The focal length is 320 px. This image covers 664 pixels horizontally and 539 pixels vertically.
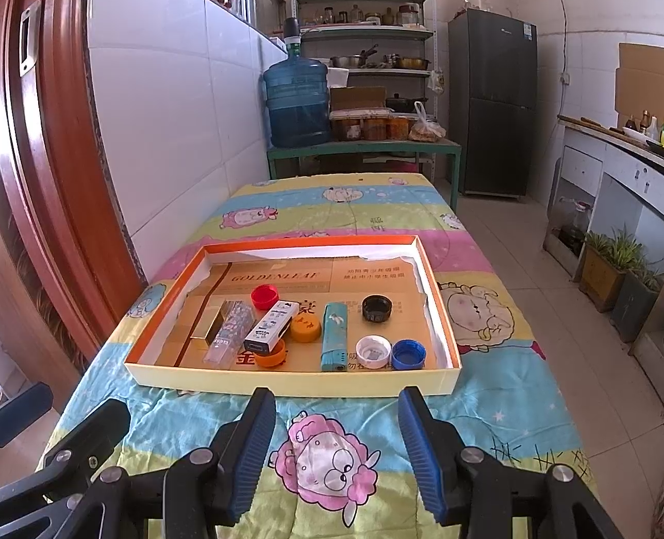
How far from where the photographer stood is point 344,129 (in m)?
1.264

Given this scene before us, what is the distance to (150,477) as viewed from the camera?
6.2 centimetres

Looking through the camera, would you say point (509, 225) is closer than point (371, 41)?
Yes

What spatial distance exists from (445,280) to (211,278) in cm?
30.6

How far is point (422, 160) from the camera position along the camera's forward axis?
7.203 feet

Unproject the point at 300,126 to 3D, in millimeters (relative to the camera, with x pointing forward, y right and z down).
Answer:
(1242, -135, -610)

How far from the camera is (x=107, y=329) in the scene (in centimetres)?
36.6

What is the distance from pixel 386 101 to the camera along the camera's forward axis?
2.111 meters

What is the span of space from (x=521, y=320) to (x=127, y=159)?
0.563 meters

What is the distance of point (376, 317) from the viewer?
30.7 centimetres

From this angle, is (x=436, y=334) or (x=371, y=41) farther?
(x=371, y=41)

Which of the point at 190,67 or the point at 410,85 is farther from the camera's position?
the point at 410,85

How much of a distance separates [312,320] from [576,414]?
910 millimetres

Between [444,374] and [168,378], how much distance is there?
23.3cm

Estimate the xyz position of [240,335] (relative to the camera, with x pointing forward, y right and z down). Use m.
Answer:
(0.293, -0.089, 0.062)

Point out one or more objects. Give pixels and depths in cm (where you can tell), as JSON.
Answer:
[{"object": "water jug", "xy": [297, 104]}, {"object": "shallow orange-rimmed cardboard tray", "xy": [291, 381], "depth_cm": 22.9}, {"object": "teal lighter", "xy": [334, 335], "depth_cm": 28.3}]

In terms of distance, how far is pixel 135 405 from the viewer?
23.6 centimetres

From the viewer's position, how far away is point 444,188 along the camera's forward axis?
224.2 centimetres
